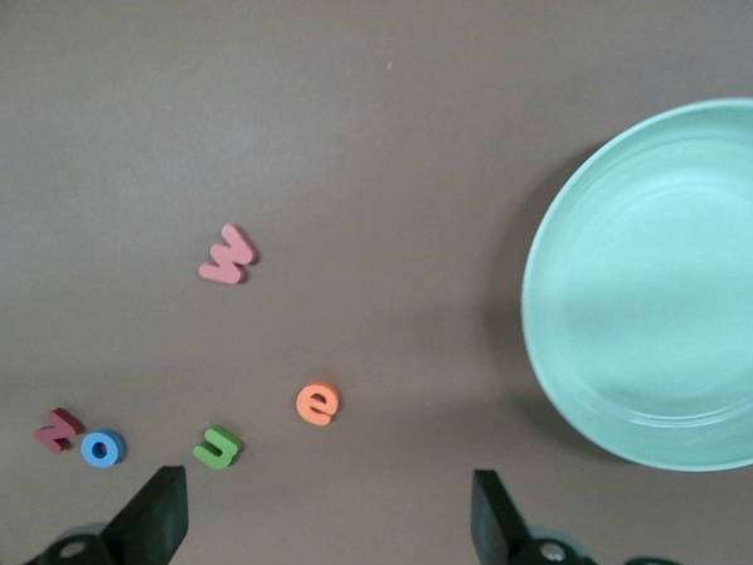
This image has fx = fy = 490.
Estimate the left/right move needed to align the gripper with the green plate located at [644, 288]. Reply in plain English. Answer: 0.171 metres to the right, roughly.
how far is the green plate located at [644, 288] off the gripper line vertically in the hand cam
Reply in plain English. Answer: Estimate: 0.055 metres up.
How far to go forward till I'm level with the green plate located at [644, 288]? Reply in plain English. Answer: 0.118 metres from the fingertips.
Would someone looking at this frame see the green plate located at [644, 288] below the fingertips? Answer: No.
